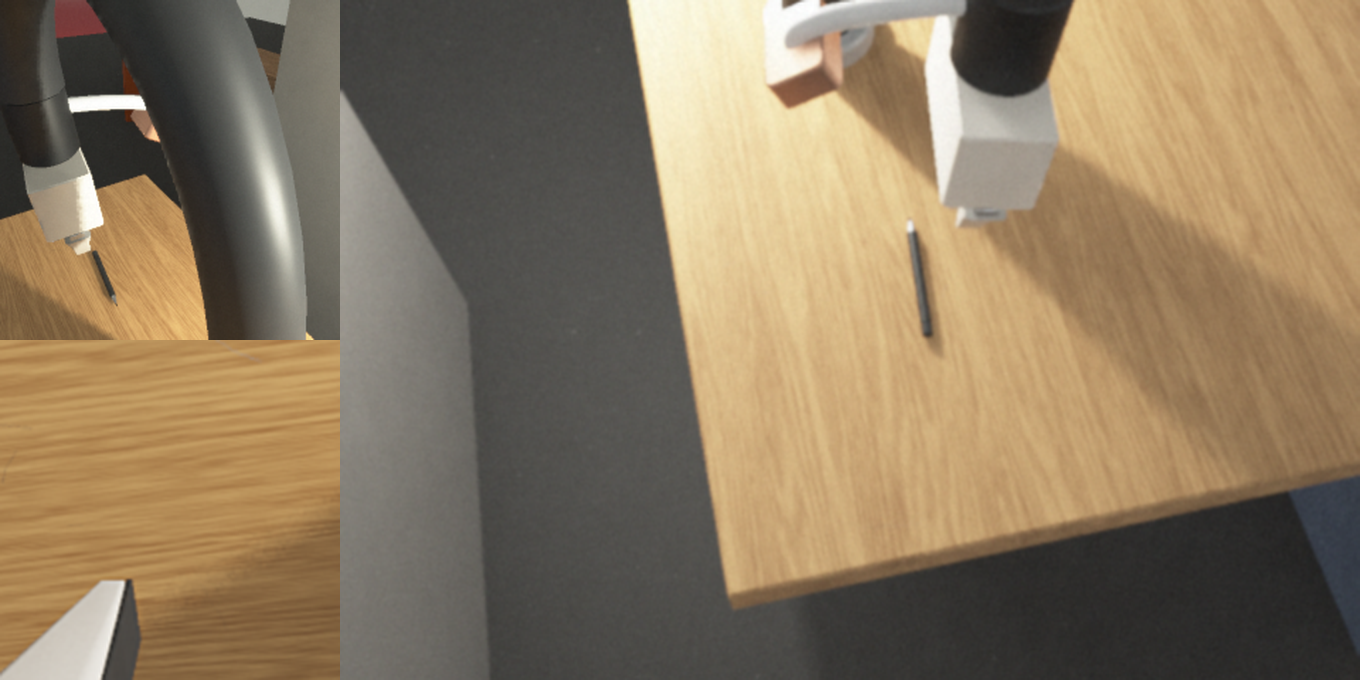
[request] Work out how far the point at 69,599 is from the camera's viewpoint. Use centimetres.
[reply] About 27.6 centimetres
[request] What's the camera depth reading for the point at 36,500, in centimetres?
[reply] About 25.8 centimetres
[request] Let me know the depth of the point at 321,362. Use centimetres.
[reply] About 22.1 centimetres
[request] How far do you reckon the point at 325,661 is from the point at 69,599, in centimetres?
[reply] About 8.4 centimetres
[request] From this vantage point, how far off is the point at 325,661, in centimetres?
[reply] About 27.4 centimetres
[request] Taking depth into account, what's the distance between the point at 36,500 and the point at 321,362, in centimetres?
[reply] About 9.4 centimetres
